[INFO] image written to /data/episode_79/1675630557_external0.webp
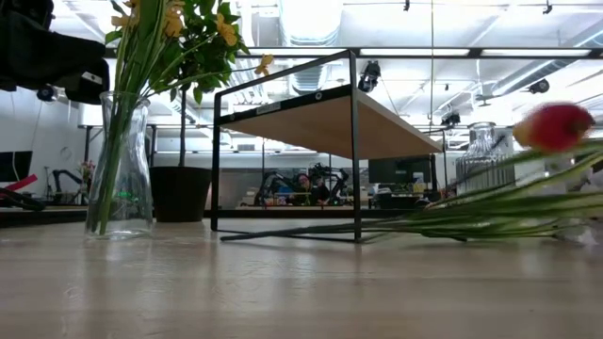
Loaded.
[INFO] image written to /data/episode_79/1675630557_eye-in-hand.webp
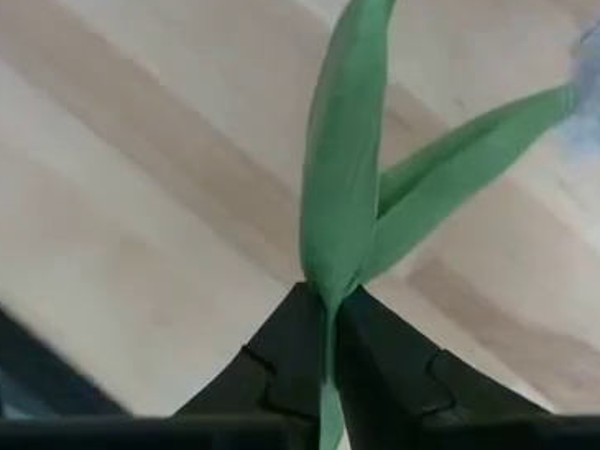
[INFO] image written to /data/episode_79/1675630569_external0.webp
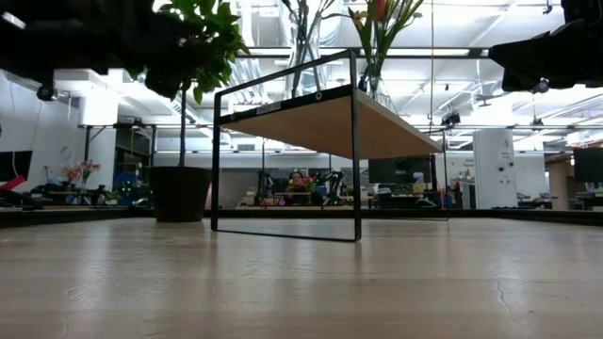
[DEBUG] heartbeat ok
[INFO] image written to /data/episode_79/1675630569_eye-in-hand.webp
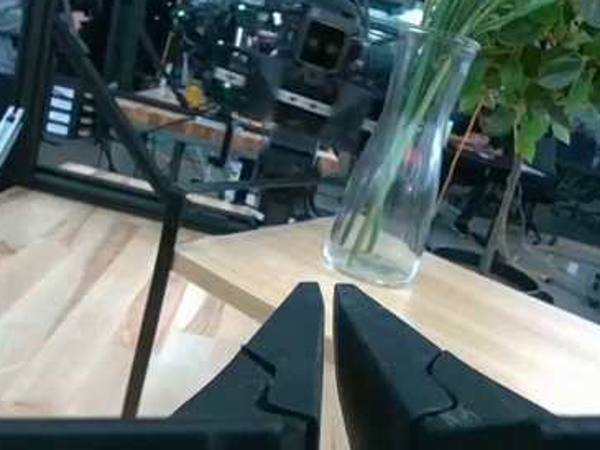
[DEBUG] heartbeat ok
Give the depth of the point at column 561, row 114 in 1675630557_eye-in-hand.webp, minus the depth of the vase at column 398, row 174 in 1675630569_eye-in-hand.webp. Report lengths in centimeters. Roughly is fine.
-15 cm
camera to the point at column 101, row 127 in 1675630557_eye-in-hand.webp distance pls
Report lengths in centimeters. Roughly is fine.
17 cm
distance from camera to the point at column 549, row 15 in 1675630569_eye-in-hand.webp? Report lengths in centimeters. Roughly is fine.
45 cm
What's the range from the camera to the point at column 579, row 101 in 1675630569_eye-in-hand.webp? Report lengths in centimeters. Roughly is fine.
47 cm
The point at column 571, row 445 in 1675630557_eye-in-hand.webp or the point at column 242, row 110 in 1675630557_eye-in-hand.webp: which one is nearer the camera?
the point at column 571, row 445 in 1675630557_eye-in-hand.webp
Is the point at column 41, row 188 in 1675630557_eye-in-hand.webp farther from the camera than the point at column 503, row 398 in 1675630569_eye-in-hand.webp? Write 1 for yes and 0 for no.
1
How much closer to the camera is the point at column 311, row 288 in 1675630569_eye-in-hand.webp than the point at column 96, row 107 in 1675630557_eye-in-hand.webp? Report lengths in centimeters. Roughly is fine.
7 cm
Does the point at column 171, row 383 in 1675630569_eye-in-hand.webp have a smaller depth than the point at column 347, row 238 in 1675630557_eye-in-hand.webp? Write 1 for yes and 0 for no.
0
